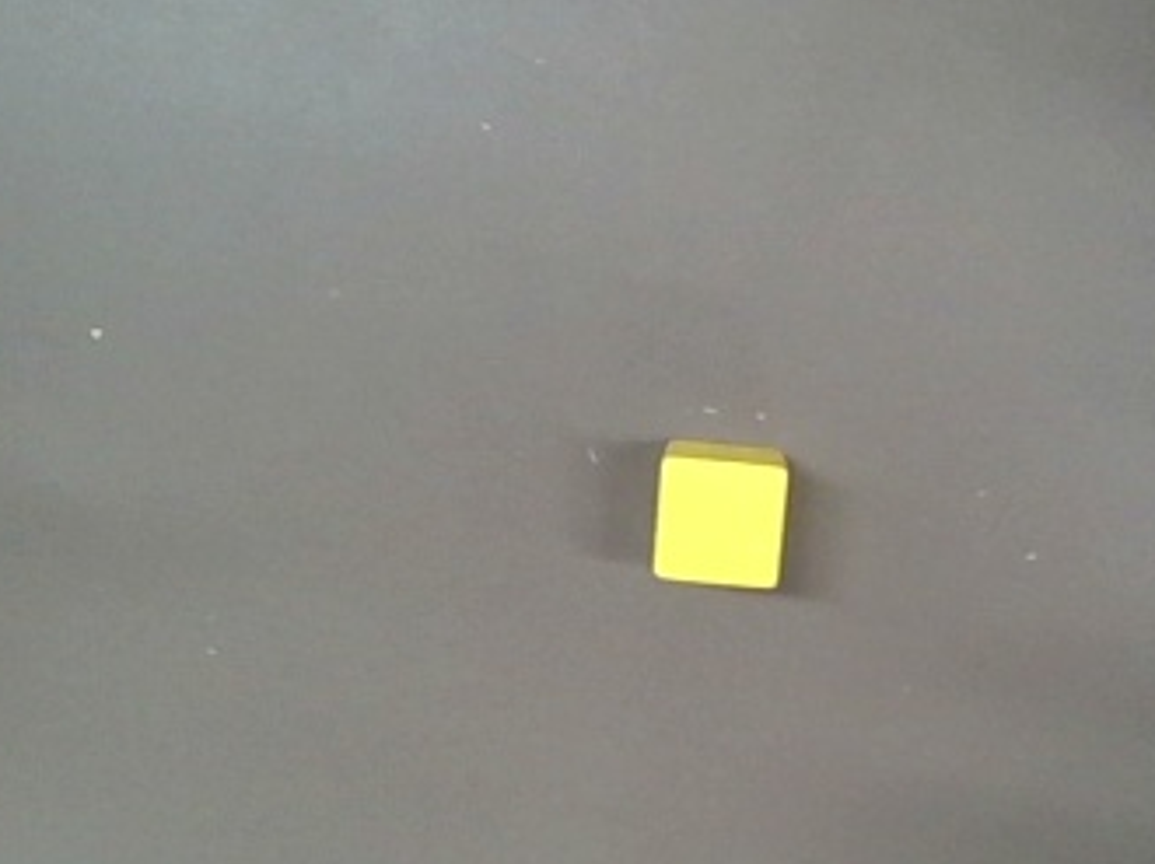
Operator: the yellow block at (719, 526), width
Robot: 5cm.
